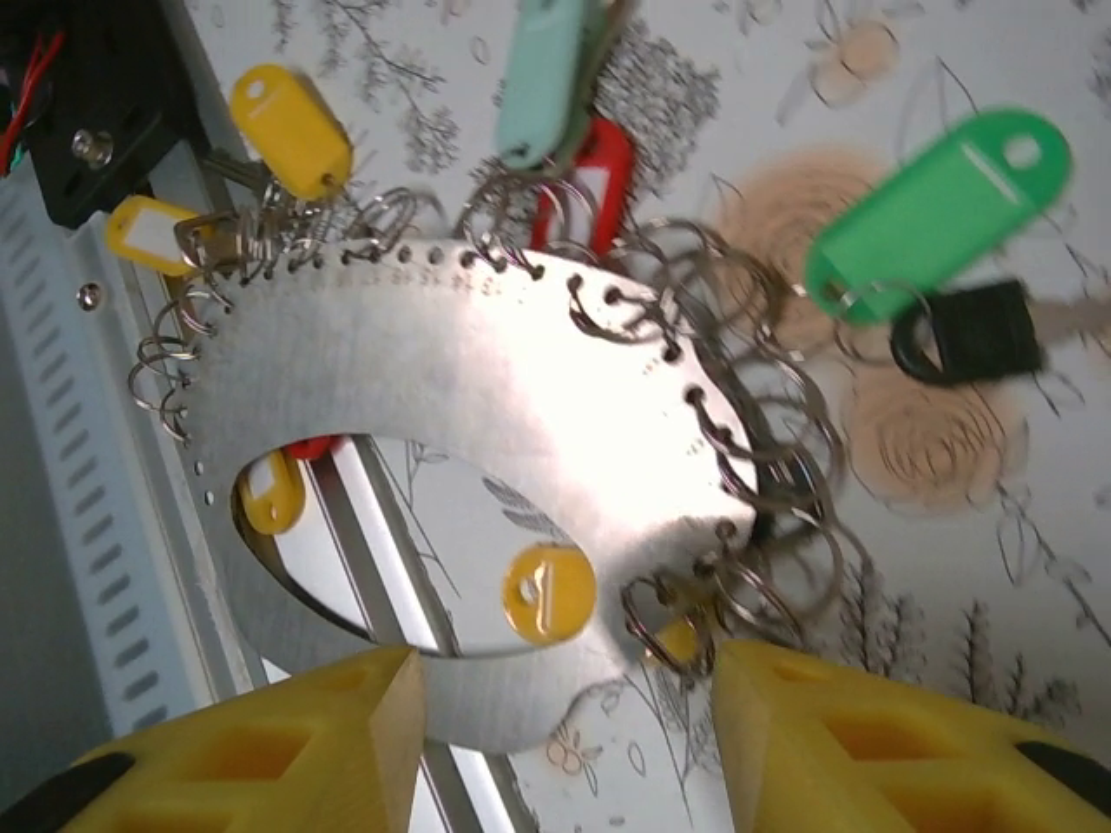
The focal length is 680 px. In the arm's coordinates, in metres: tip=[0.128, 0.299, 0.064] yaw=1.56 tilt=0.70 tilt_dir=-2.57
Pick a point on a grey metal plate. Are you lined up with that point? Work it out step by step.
Grey metal plate: pixel (464, 360)
Where the gripper would land if it went straight down: (669, 619)
Gap right in the picture ≈ -0.047 m
Gap up in the picture ≈ 0.058 m
Picture right, in the arm's axes = (cos(yaw), sin(yaw)) = (cos(1.56), sin(1.56)) = (0.011, 1.000)
Picture up, in the arm's axes = (-sin(yaw), cos(yaw)) = (-1.000, 0.011)
Move = gap right × picture right + gap up × picture up = -0.047 × (0.011, 1.000) + 0.058 × (-1.000, 0.011) = (-0.059, -0.046) m
Target = tip + move = (0.128, 0.299) + (-0.059, -0.046) = (0.069, 0.253) m
Distance to move = √((-0.059)² + (-0.046)²) = 0.075 m
Lined up (within 0.02 m)? 0.075 ≥ 0.02, so no
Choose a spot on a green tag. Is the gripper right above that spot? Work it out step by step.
Green tag: pixel (993, 174)
Where the gripper would land if it went straight down: (669, 619)
Gap right in the picture ≈ 0.064 m
Gap up in the picture ≈ 0.081 m
Picture right, in the arm's axes = (cos(yaw), sin(yaw)) = (cos(1.56), sin(1.56)) = (0.011, 1.000)
Picture up, in the arm's axes = (-sin(yaw), cos(yaw)) = (-1.000, 0.011)
Move = gap right × picture right + gap up × picture up = 0.064 × (0.011, 1.000) + 0.081 × (-1.000, 0.011) = (-0.080, 0.065) m
Target = tip + move = (0.128, 0.299) + (-0.080, 0.065) = (0.048, 0.364) m
Distance to move = √((-0.080)² + 0.065²) = 0.103 m
Lined up (within 0.02 m)? 0.103 ≥ 0.02, so no
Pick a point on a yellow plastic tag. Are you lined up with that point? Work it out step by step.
Yellow plastic tag: pixel (141, 238)
Where the gripper would land if it went straight down: (669, 619)
Gap right in the picture ≈ -0.169 m
Gap up in the picture ≈ 0.111 m
Picture right, in the arm's axes = (cos(yaw), sin(yaw)) = (cos(1.56), sin(1.56)) = (0.011, 1.000)
Picture up, in the arm's axes = (-sin(yaw), cos(yaw)) = (-1.000, 0.011)
Move = gap right × picture right + gap up × picture up = -0.169 × (0.011, 1.000) + 0.111 × (-1.000, 0.011) = (-0.113, -0.168) m
Target = tip + move = (0.128, 0.299) + (-0.113, -0.168) = (0.015, 0.131) m
Distance to move = √((-0.113)² + (-0.168)²) = 0.202 m
Lined up (within 0.02 m)? 0.202 ≥ 0.02, so no
